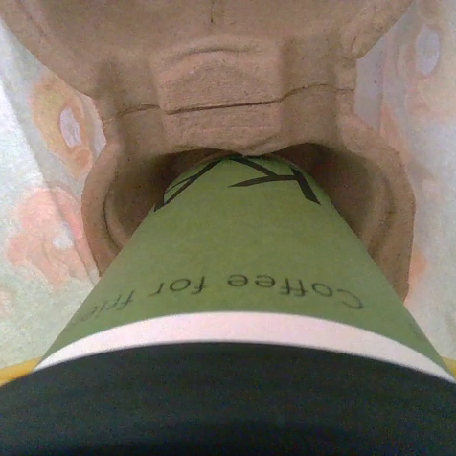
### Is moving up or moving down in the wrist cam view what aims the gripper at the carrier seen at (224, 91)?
Up

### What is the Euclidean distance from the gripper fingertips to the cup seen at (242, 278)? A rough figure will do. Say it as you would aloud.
Four centimetres

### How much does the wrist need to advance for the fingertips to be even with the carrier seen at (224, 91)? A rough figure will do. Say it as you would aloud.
Four centimetres

